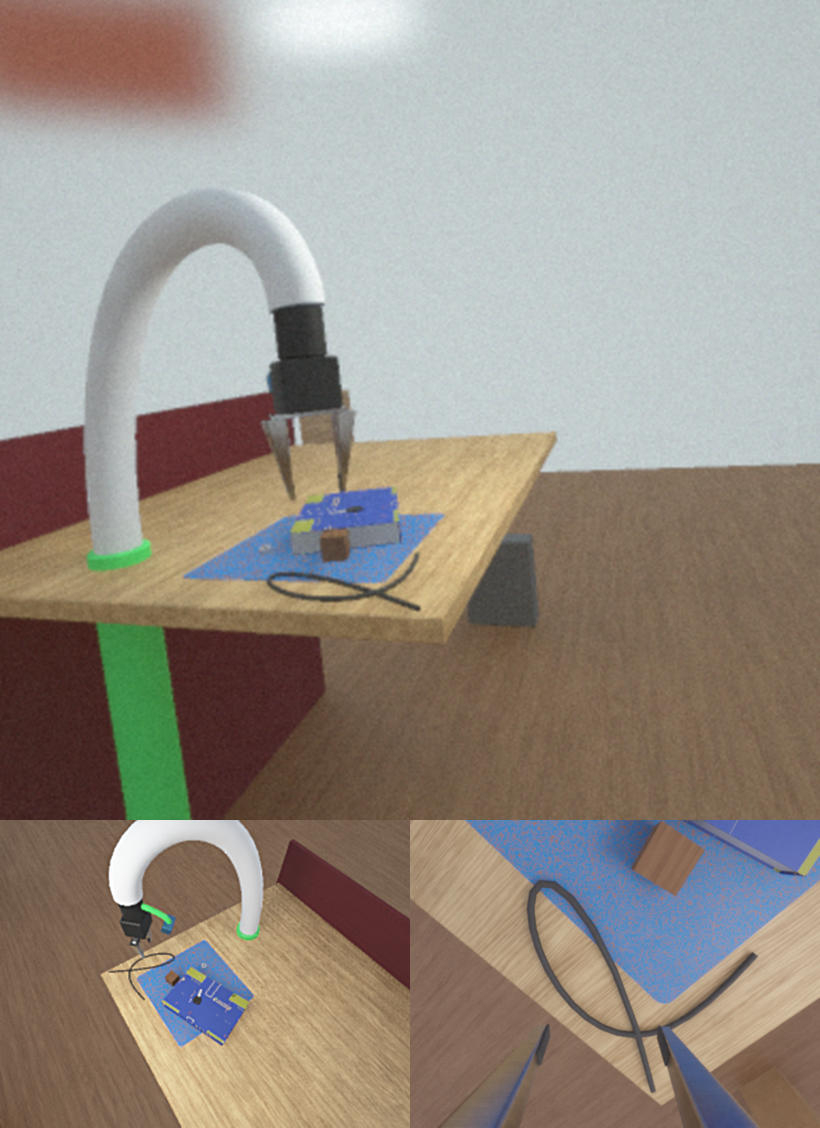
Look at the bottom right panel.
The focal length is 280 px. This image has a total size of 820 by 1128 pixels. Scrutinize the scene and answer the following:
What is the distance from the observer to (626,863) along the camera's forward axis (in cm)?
22.3

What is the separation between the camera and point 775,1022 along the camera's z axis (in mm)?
281

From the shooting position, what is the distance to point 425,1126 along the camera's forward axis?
1.542 metres

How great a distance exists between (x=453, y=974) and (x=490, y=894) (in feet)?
3.710

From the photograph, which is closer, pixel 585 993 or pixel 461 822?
pixel 461 822

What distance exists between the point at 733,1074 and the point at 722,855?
143.4 centimetres

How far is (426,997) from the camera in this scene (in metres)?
1.243

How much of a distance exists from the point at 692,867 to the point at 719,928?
7.2 cm

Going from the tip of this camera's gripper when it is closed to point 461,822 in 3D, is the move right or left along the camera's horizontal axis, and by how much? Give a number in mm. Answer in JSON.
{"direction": "left", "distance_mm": 108}

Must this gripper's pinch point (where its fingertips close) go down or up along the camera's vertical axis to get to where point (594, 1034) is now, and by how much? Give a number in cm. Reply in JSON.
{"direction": "down", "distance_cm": 3.0}

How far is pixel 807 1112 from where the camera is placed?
3.771ft

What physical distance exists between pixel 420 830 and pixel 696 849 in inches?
8.02

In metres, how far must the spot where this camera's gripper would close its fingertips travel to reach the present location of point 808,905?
0.208

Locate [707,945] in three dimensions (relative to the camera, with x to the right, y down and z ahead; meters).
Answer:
(0.081, -0.026, 0.249)

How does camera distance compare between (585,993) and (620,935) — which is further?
(585,993)

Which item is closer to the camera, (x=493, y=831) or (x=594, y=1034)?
(x=493, y=831)

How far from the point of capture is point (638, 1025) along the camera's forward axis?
27.6 centimetres

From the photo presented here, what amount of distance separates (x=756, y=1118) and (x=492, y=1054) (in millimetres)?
1254

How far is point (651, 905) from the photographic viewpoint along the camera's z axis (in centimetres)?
23.6

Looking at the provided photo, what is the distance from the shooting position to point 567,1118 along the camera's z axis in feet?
5.014

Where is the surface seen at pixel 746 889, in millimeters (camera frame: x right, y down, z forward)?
(107, -69, 231)

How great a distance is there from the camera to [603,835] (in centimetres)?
21.5

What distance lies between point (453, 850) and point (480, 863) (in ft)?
0.070

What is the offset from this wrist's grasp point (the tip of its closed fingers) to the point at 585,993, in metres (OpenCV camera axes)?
(-0.022, -0.013, 0.115)

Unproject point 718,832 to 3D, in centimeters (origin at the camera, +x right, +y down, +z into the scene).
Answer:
(7.5, -10.1, 20.3)
